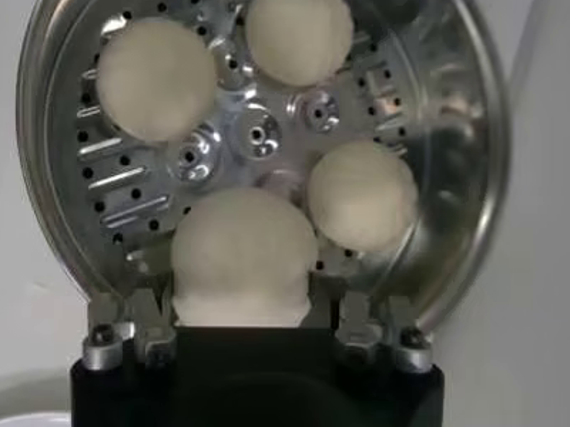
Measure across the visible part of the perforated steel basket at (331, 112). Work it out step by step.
True size ~ 29.4 cm
Edges: (19, 80), (506, 130)
Size in the image = sqrt((506 - 19)**2 + (130 - 80)**2) = 490 px
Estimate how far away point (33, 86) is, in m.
0.237
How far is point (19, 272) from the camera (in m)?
0.419
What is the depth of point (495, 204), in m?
0.296
